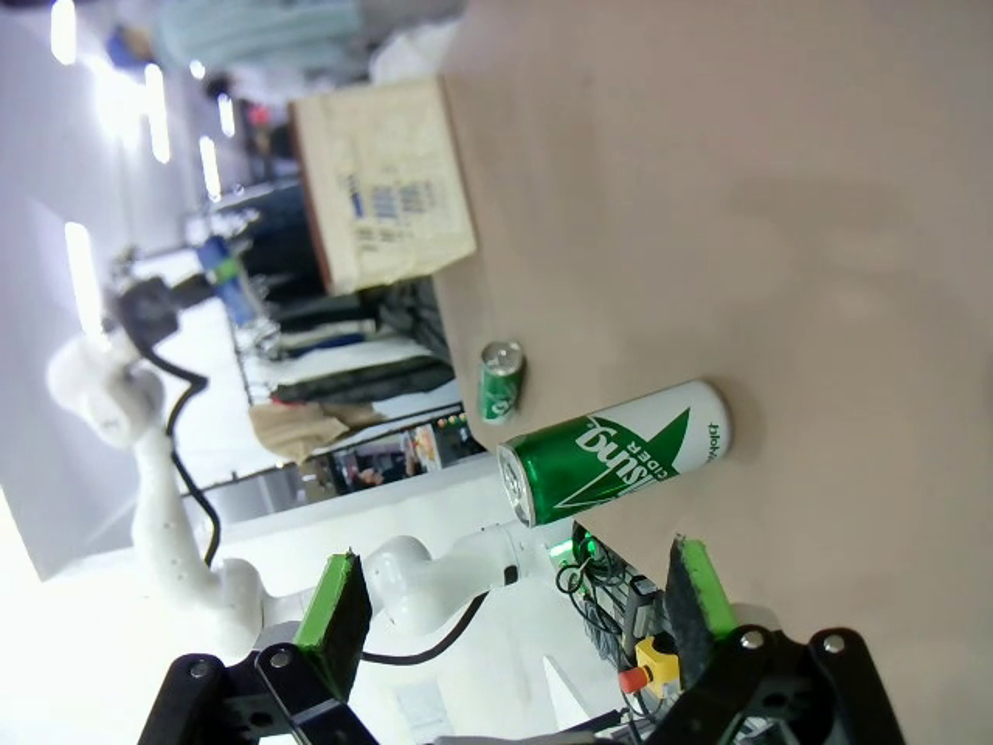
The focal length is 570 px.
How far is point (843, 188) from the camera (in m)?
0.197
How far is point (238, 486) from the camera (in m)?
2.364
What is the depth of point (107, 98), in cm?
289.8
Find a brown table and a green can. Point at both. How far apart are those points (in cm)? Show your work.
Brown table: at (743, 171), depth ≈ 25.2 cm
Green can: at (613, 453), depth ≈ 29.2 cm
Gap in the image plane ≈ 15.5 cm
Depth gap = 29.2 - 25.2 = 4.0 cm
Straight-line distance = √(gap in the image plane² + depth gap²) = √(15.5² + 4.0²) = 16.0 cm
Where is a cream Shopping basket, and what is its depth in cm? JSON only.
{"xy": [388, 193], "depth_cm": 68.9}
